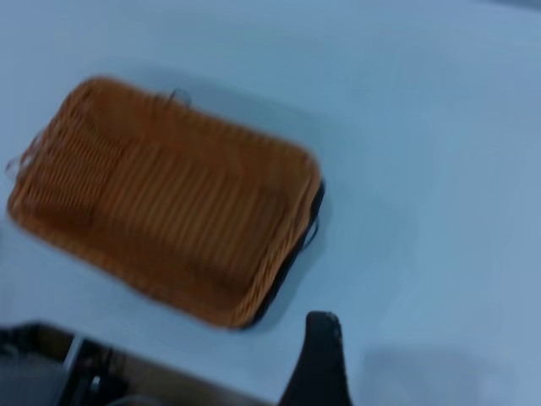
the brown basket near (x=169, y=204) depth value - 61.0 centimetres.
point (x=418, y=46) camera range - 60.6 centimetres.
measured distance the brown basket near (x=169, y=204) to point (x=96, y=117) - 12.7 centimetres.
